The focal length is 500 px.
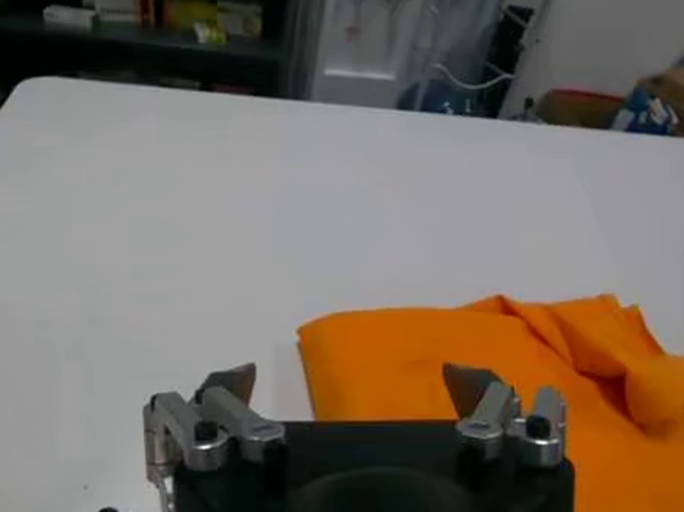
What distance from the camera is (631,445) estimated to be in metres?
0.305

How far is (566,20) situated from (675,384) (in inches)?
83.29

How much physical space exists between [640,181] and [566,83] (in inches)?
72.41

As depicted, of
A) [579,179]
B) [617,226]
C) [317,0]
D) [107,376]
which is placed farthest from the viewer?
[317,0]

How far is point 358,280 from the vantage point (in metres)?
0.376

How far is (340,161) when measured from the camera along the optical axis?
0.500 metres

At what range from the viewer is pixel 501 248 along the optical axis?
44.0 centimetres

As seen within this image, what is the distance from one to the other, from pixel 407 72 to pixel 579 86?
88.1cm

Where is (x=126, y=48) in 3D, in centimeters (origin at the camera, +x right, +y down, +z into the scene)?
(-64.2, -61.8, 147.2)

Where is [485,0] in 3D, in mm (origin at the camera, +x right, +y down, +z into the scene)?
(542, -964, 1896)

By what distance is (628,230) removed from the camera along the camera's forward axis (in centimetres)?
50.6

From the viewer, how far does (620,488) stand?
28.2 centimetres

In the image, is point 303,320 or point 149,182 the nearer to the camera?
point 303,320

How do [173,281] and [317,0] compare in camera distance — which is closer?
[173,281]

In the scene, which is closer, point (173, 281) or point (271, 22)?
point (173, 281)

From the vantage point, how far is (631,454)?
30.0 centimetres

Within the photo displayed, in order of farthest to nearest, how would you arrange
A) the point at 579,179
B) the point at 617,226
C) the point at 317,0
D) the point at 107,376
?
the point at 317,0, the point at 579,179, the point at 617,226, the point at 107,376

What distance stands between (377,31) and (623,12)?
1.189 metres

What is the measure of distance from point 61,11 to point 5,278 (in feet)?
4.844

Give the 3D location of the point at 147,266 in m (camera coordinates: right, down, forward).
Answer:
(-0.135, 0.007, 0.346)

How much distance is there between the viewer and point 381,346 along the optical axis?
1.033ft

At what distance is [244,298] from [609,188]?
17.42 inches

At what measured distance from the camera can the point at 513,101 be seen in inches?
86.25
